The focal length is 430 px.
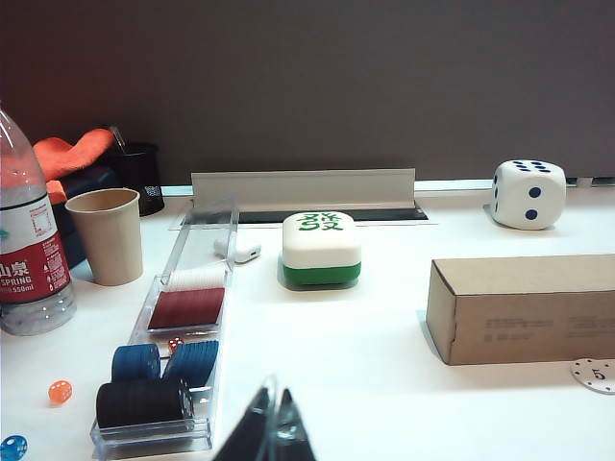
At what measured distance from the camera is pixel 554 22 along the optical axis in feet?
2.158

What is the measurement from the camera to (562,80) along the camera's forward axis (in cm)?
69.4

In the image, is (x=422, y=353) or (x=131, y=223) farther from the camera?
(x=131, y=223)

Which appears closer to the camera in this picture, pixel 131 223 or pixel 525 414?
pixel 525 414

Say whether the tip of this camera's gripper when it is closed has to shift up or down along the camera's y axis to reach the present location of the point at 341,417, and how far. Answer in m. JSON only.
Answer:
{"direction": "down", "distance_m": 0.095}

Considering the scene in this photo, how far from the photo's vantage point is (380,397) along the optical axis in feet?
1.079

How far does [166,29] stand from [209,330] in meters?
0.475

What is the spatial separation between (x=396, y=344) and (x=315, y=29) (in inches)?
18.92

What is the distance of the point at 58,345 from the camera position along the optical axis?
0.392m

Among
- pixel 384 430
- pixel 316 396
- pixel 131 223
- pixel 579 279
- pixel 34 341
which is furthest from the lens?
pixel 131 223

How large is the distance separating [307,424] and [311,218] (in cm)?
24.0

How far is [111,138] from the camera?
0.657 meters

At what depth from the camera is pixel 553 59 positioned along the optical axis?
2.231 feet

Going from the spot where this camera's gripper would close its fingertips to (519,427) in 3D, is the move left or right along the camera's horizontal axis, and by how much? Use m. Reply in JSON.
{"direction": "right", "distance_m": 0.149}

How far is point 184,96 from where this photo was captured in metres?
0.675

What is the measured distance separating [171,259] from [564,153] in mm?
658

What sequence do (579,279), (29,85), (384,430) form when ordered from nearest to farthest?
(384,430) < (579,279) < (29,85)

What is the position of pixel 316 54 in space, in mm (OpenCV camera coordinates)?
(1, -268, 659)

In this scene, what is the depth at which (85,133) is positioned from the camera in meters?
0.692

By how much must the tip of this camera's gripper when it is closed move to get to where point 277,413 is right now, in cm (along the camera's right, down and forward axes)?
(-1.8, 9.3, 21.9)

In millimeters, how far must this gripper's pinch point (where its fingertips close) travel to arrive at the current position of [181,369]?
240

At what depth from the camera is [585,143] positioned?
0.741 m

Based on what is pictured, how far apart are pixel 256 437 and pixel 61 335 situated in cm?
39.7

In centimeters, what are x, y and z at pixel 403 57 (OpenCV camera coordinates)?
(13.3, -26.6, 66.7)

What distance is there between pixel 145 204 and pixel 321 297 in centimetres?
36.6

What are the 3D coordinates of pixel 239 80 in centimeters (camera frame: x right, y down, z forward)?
(-11.6, -23.2, 66.9)

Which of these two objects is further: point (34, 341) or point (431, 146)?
point (431, 146)
